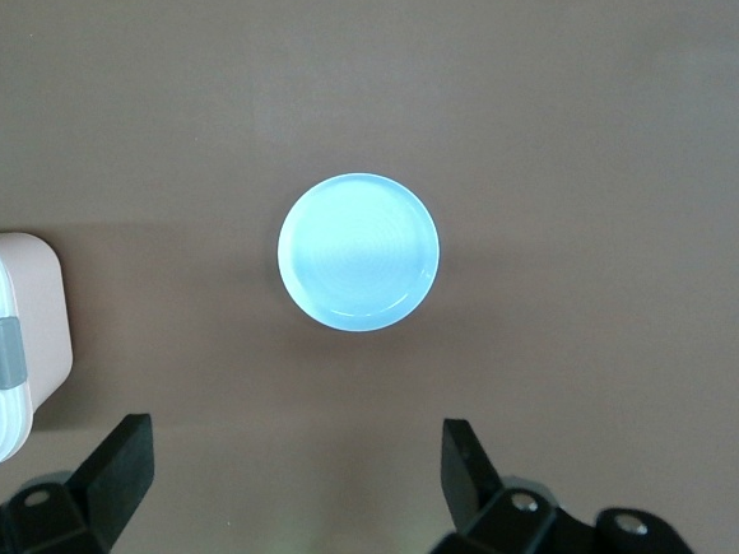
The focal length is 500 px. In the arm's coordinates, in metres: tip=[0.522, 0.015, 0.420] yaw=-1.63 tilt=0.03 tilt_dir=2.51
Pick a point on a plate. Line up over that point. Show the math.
Plate: pixel (358, 245)
Spot straight below the gripper: (327, 250)
Offset right in the picture: about 0.037 m
Offset up in the picture: about 0.006 m
Picture right, in the arm's axes = (cos(yaw), sin(yaw)) = (cos(-1.63), sin(-1.63)) = (-0.059, -0.998)
Picture up, in the arm's axes = (-sin(yaw), cos(yaw)) = (0.998, -0.059)
Move = offset right * picture right + offset up * picture up = 0.037 * (-0.059, -0.998) + 0.006 * (0.998, -0.059) = (0.004, -0.037) m
New position = tip + move = (0.522, 0.015) + (0.004, -0.037) = (0.526, -0.022) m
Distance to move = sqrt(0.004^2 + (-0.037)^2) = 0.037 m
Lined up before the move (within 0.02 m)? 0.037 >= 0.02, so no
